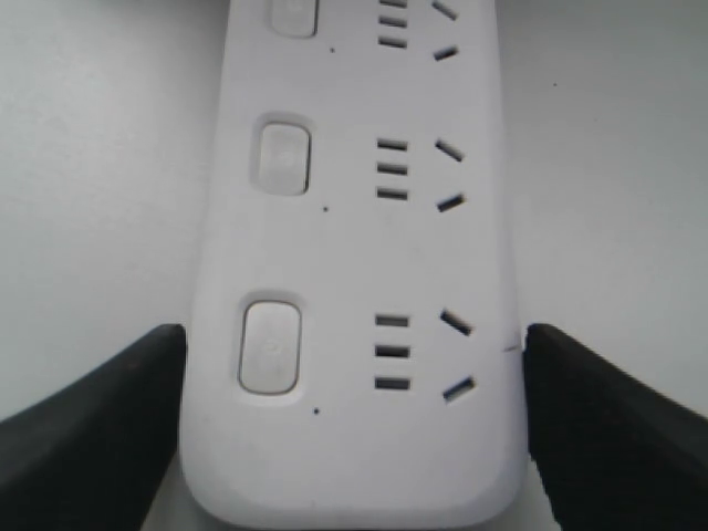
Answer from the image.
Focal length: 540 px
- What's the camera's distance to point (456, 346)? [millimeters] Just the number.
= 116
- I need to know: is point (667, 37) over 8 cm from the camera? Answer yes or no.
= Yes.
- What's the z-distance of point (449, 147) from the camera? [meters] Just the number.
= 0.131
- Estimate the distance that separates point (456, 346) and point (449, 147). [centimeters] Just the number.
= 4.7
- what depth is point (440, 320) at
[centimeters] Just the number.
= 11.7
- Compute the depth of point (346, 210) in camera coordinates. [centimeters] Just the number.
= 12.0
